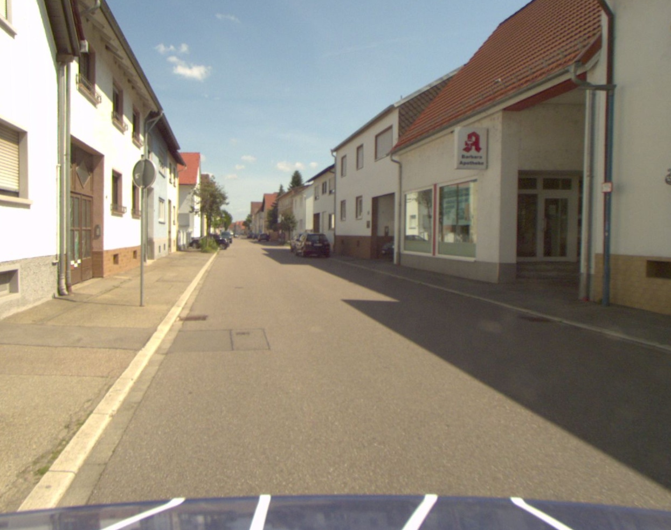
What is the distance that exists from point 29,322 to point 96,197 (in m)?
6.68

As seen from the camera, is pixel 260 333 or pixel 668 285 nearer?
pixel 260 333

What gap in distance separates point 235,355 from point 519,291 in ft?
32.7

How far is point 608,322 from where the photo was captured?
33.0ft

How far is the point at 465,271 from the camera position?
17.0 m

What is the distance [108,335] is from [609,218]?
9738mm

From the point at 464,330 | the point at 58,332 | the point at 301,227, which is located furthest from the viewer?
the point at 301,227

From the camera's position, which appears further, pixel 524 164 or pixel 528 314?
pixel 524 164

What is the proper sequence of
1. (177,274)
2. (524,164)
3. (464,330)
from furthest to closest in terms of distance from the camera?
(177,274), (524,164), (464,330)

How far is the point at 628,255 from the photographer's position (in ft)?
34.8

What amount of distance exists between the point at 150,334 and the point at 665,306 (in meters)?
9.10

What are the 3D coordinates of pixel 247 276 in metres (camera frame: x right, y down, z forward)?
(-3.41, 0.41, 17.90)

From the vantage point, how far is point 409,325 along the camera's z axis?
9123mm

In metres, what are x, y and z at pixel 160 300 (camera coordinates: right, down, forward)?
(-4.26, 0.84, 11.22)

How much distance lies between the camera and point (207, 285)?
1506cm

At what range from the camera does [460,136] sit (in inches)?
602

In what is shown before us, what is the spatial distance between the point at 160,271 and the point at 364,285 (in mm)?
8025

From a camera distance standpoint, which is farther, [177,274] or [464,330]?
[177,274]

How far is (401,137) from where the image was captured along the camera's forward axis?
23.1 metres

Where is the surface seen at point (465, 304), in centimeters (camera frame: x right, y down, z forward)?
(299, 93, 1249)

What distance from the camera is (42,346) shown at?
6.31 meters

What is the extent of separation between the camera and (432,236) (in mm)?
19566

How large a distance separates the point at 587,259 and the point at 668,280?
163 centimetres
